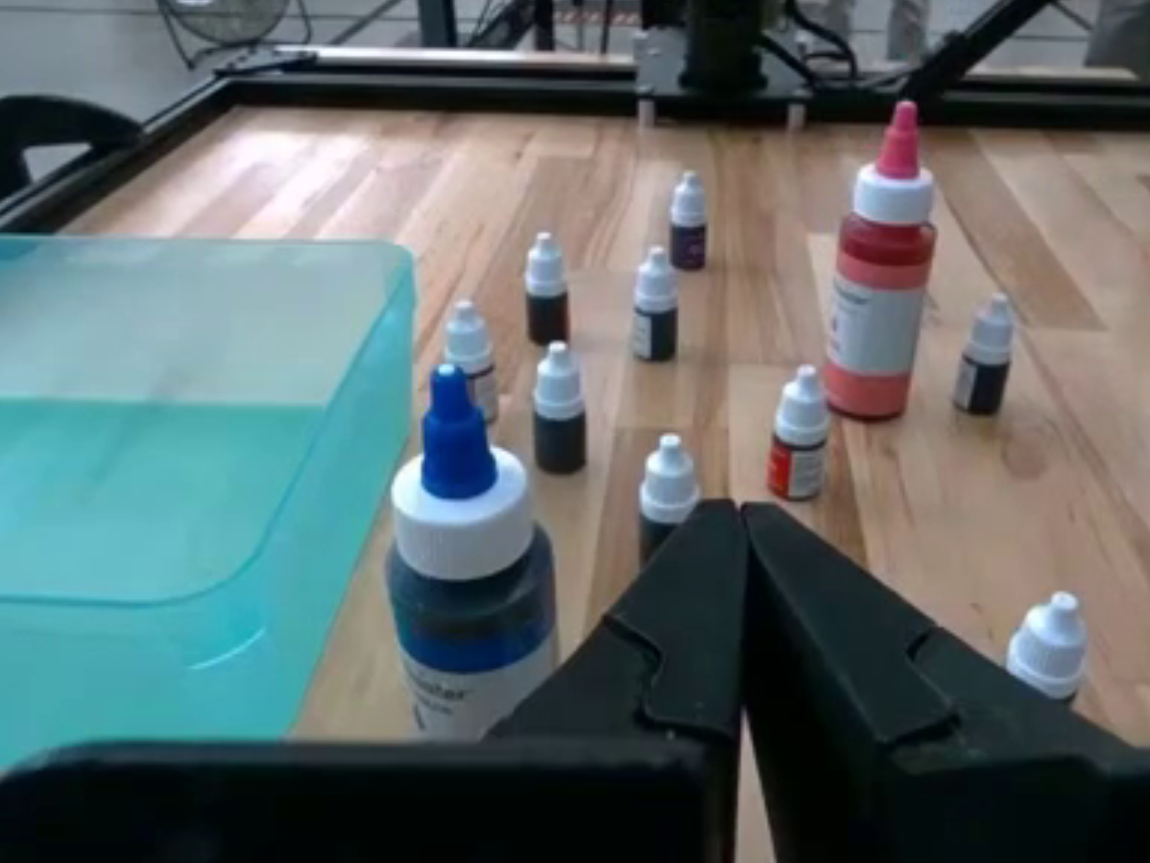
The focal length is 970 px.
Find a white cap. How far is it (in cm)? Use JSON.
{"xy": [560, 380], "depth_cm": 33.6}
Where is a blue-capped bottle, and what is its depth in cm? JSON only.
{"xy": [467, 568], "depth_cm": 18.4}
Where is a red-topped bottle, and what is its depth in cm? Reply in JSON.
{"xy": [885, 240], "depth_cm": 34.4}
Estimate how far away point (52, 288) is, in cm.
36.4
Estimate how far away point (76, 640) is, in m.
0.209
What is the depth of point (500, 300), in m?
0.468
